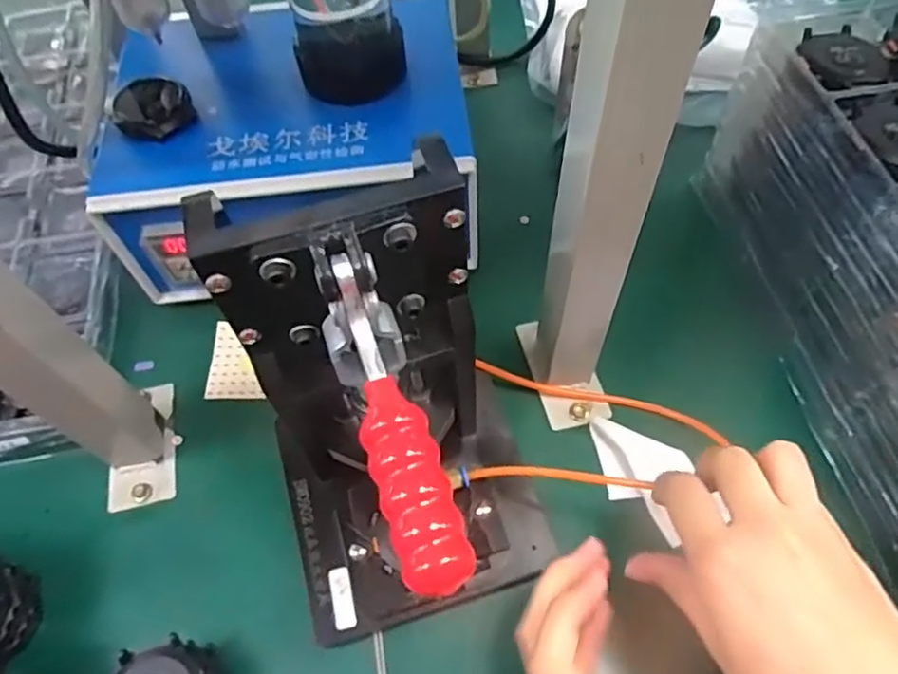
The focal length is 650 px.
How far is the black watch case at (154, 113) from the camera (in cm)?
40.0
